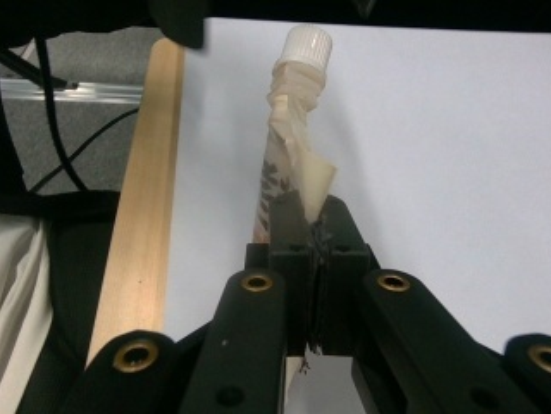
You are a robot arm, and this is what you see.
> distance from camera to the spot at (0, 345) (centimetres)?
24.0
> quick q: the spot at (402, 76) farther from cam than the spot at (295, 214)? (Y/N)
Y.
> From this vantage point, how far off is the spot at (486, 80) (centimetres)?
42.7
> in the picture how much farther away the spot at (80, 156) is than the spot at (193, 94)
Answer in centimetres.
74.8
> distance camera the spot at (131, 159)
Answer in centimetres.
33.0
